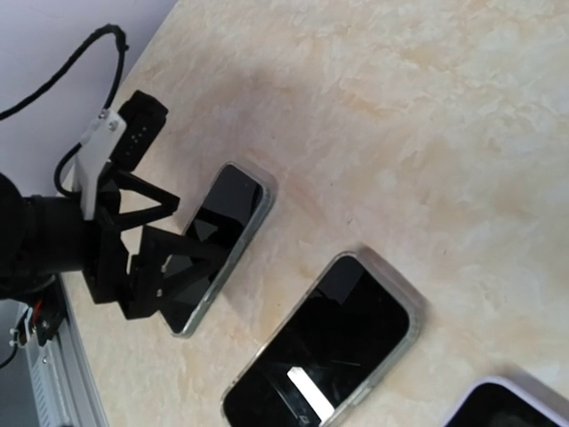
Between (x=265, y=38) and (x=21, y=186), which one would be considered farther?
(x=21, y=186)

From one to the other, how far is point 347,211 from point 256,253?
8.5 cm

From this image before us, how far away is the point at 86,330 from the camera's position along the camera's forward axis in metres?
0.496

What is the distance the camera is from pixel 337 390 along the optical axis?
25.3cm

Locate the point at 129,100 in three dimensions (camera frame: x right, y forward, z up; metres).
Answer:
(-0.104, 0.299, 0.078)

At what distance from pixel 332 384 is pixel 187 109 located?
374mm

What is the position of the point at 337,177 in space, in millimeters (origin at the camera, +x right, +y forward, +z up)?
(42, 327, 26)

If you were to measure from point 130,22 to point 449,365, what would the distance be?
71.7 cm

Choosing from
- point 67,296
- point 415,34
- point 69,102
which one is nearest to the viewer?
point 415,34

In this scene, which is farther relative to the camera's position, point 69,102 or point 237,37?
point 69,102

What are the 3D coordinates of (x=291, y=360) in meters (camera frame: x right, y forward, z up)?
(0.007, 0.283, -0.094)

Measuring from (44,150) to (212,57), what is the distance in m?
0.399

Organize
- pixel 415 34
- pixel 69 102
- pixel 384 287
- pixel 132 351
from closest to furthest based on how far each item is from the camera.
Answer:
1. pixel 384 287
2. pixel 415 34
3. pixel 132 351
4. pixel 69 102

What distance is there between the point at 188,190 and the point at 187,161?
4.0 centimetres

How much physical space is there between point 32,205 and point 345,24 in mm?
299

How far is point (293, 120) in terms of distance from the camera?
384 millimetres

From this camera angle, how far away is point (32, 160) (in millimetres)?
735

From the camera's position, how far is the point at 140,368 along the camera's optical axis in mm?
403

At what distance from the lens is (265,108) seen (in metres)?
0.419

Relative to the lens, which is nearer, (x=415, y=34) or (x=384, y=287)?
(x=384, y=287)

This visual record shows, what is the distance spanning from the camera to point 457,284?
24.0 centimetres

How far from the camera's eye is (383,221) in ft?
0.944

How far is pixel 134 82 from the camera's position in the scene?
0.680 m
